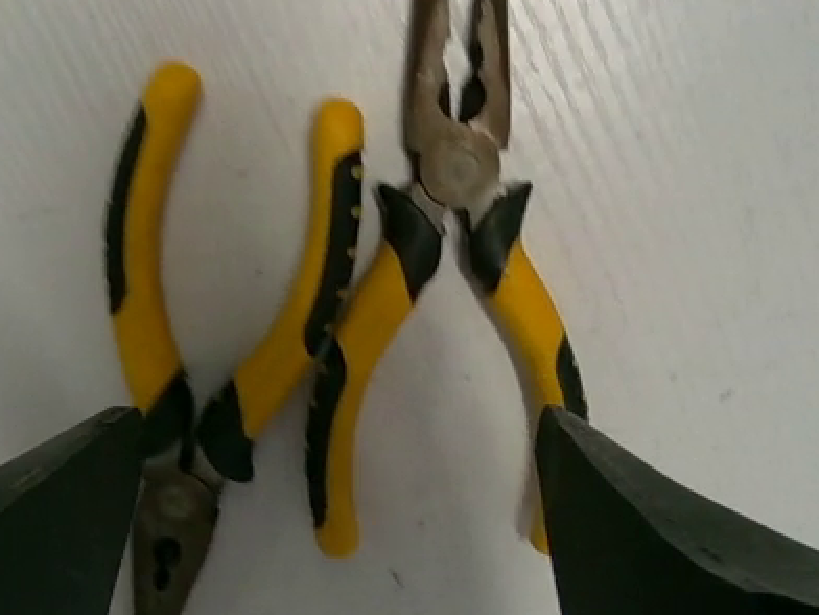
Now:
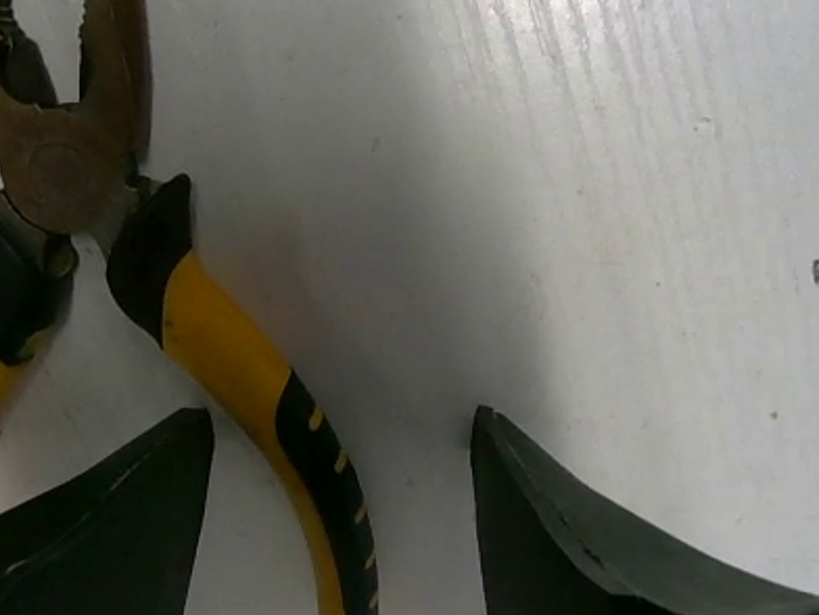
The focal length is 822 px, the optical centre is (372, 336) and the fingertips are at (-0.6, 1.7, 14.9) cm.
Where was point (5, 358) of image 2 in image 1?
[413, 300]
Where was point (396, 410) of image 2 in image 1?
[663, 324]
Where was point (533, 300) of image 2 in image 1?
[750, 230]
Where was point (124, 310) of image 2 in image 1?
[465, 277]
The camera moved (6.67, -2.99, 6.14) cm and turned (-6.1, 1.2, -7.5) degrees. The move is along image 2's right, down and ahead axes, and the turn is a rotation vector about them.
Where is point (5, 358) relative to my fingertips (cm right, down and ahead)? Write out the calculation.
Match in image 1: (413, 300)
Lens distortion: small
With the camera's turn undone = (413, 300) rotated by (6.1, -1.2, 7.5) degrees = (406, 217)
Shift in x = 406 − 5 = 401 px
Pixels from centre = 406 − 372 = 34 px
Depth = (focal length × move right − pixels from centre × move ahead) / shift = (822 × 6.67 − 34 × 6.14) / 401 = (5482.74 − 208.76) / 401 = 5273.98 / 401 = 13.2 cm
Right of the camera = (x − centre x) × depth / focal length = (5 − 372) × 13.2 / 822 = -5.9 cm
Down from the camera = (y − centre y) × depth / focal length = (358 − 336) × 13.2 / 822 = 0.4 cm
Offset = (right, down, depth) − fingertips = (-5.9, 0.4, 13.2) − (-0.6, 1.7, 14.9) = (-5.3, -1.3, -1.7) cm
Between the fingers? no
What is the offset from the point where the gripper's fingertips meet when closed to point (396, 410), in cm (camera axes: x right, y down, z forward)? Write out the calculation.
Match in image 1: (663, 324)
Lens distortion: small
With the camera's turn undone = (663, 324) rotated by (6.1, -1.2, 7.5) degrees = (650, 274)
Shift in x = 650 − 396 = 254 px
Pixels from centre = 650 − 372 = 278 px
Depth = (focal length × move right − pixels from centre × move ahead) / shift = (822 × 6.67 − 278 × 6.14) / 254 = (5482.74 − 1706.92) / 254 = 3775.82 / 254 = 14.9 cm
Right of the camera = (x − centre x) × depth / focal length = (396 − 372) × 14.9 / 822 = 0.4 cm
Down from the camera = (y − centre y) × depth / focal length = (410 − 336) × 14.9 / 822 = 1.3 cm
Offset = (right, down, depth) − fingertips = (0.4, 1.3, 14.9) − (-0.6, 1.7, 14.9) = (1.0, -0.4, 0.0) cm
Between the fingers? yes
